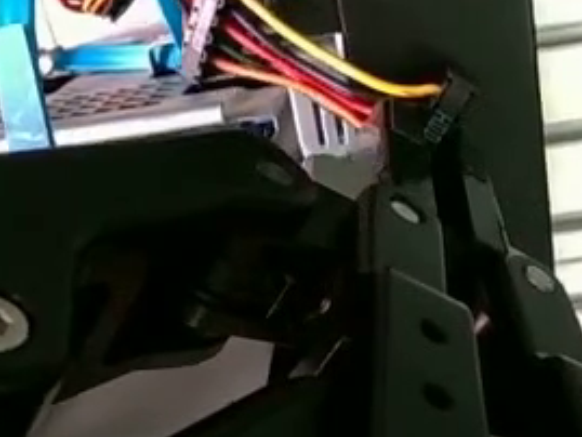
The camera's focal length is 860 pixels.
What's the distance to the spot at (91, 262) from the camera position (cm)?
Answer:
9.1 cm
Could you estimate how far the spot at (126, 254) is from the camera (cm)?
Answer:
9.5 cm
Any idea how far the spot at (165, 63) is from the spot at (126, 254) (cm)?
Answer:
16.5 cm
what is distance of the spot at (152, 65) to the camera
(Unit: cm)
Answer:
25.1 cm
